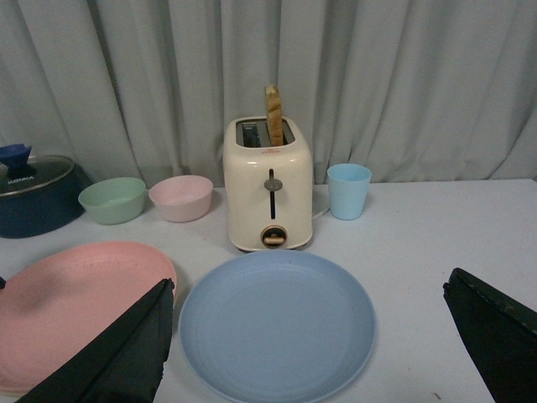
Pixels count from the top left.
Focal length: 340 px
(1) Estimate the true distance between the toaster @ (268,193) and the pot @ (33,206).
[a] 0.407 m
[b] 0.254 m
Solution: a
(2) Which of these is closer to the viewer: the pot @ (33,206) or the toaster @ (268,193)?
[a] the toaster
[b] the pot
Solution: a
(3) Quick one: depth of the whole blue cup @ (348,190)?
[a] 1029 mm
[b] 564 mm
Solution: b
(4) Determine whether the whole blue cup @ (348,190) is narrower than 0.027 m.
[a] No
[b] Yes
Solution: a
